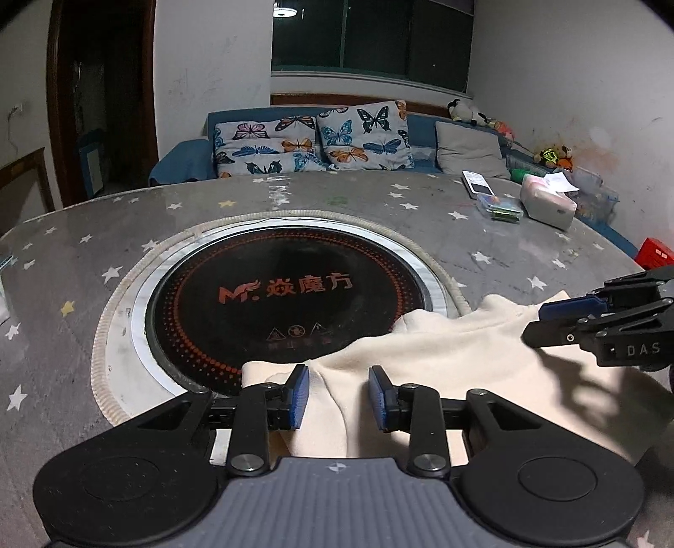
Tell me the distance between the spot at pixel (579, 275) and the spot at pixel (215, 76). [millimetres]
2111 mm
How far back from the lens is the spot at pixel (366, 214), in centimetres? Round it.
38 cm
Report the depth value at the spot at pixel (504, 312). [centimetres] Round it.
21 cm
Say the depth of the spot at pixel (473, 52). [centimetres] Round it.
231 cm
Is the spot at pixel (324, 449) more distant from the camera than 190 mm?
no
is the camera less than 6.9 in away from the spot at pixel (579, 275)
no
